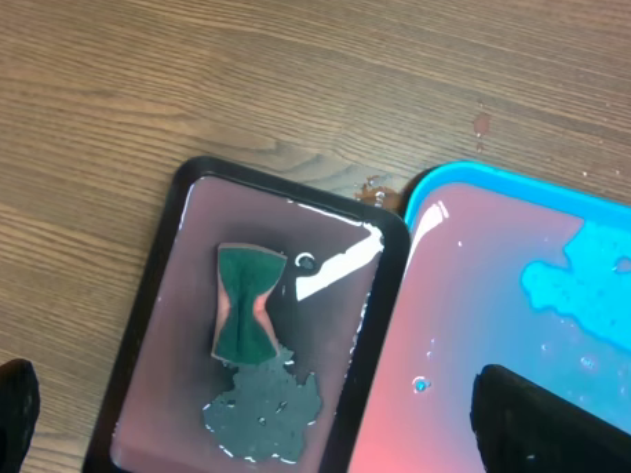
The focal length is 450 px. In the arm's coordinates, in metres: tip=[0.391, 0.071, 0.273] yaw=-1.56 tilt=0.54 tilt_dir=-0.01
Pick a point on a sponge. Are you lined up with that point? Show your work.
Sponge: at (250, 301)
Where the gripper would land: (249, 295)
Gap right in the picture: about 0.001 m
Gap up in the picture: about -0.004 m
Picture right, in the arm's axes = (cos(yaw), sin(yaw)) = (cos(-1.56), sin(-1.56)) = (0.011, -1.000)
Picture up, in the arm's axes = (-sin(yaw), cos(yaw)) = (1.000, 0.011)
Move = gap right * picture right + gap up * picture up = 0.001 * (0.011, -1.000) + (-0.004) * (1.000, 0.011) = (-0.004, -0.001) m
New position = tip + move = (0.391, 0.071) + (-0.004, -0.001) = (0.387, 0.070) m
Length of the move = sqrt((-0.004)^2 + (-0.001)^2) = 0.004 m
Lined up (within 0.02 m)? 0.004 < 0.02, so yes
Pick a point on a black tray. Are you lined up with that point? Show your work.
Black tray: at (157, 320)
Where the gripper would land: (249, 295)
Gap right in the picture: about -0.075 m
Gap up in the picture: about -0.023 m
Picture right, in the arm's axes = (cos(yaw), sin(yaw)) = (cos(-1.56), sin(-1.56)) = (0.011, -1.000)
Picture up, in the arm's axes = (-sin(yaw), cos(yaw)) = (1.000, 0.011)
Move = gap right * picture right + gap up * picture up = -0.075 * (0.011, -1.000) + (-0.023) * (1.000, 0.011) = (-0.024, 0.075) m
New position = tip + move = (0.391, 0.071) + (-0.024, 0.075) = (0.367, 0.146) m
Length of the move = sqrt((-0.024)^2 + 0.075^2) = 0.079 m
Lined up (within 0.02 m)? 0.079 >= 0.02, so no
